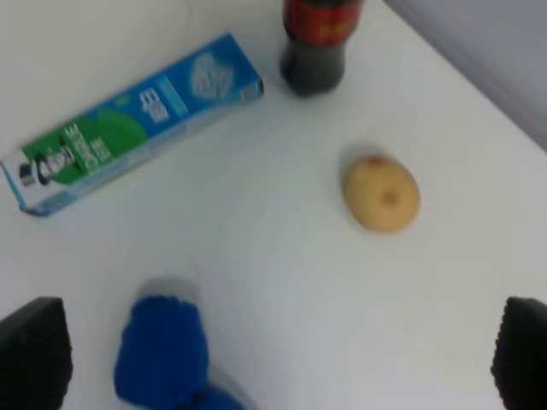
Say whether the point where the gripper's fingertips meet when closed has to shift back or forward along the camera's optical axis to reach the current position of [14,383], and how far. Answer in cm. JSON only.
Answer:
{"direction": "back", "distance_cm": 2.5}

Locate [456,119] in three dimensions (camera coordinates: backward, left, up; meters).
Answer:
(-0.520, -0.180, 0.086)

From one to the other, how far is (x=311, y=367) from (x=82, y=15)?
1.346ft

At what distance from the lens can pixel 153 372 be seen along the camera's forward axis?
401 mm

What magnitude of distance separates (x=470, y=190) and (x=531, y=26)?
0.152 meters

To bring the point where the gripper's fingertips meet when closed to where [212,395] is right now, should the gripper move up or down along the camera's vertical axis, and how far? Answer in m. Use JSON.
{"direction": "down", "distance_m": 0.126}

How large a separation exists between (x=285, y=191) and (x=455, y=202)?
6.41 inches

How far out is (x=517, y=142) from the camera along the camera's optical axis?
0.516 m

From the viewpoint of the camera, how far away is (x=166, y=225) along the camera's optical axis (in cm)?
48.5

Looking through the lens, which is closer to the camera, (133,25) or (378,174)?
(378,174)

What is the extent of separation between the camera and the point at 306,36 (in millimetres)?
415

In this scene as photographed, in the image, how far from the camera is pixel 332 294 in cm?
47.4

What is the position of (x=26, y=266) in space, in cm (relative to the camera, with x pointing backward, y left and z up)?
(-47.2, 22.3, -5.4)

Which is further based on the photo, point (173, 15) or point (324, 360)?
point (173, 15)

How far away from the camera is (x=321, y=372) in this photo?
45.8 cm

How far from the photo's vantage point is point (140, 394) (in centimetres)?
39.4

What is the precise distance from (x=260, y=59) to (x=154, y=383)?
0.320 m

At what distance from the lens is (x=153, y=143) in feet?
1.562

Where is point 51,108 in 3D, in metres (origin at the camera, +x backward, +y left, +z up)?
(-0.508, 0.216, 0.094)

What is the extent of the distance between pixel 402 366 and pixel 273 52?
32.5 cm

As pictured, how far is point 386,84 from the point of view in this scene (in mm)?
527

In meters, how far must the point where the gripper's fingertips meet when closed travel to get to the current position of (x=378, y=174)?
0.346

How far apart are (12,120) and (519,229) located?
1.612ft

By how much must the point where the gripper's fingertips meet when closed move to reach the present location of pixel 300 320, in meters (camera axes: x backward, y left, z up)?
(-0.348, -0.020, -0.074)
